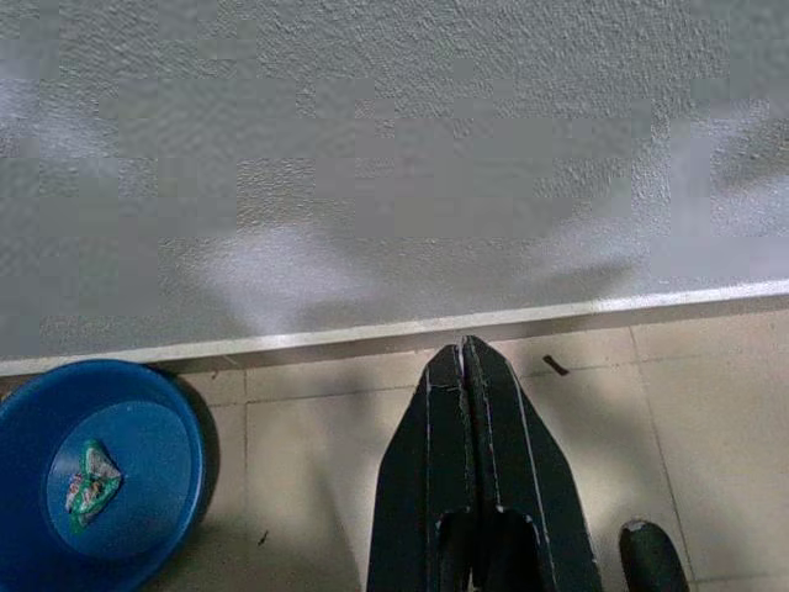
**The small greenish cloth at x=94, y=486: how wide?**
About 5.7 centimeters across.

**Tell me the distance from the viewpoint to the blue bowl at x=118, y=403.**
72.3 centimeters, roughly.

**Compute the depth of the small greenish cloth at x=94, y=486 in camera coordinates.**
Its depth is about 65.0 centimeters.

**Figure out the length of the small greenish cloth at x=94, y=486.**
It's 11.3 centimeters long.

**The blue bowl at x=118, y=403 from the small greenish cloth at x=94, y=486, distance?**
It comes to 11.8 centimeters.

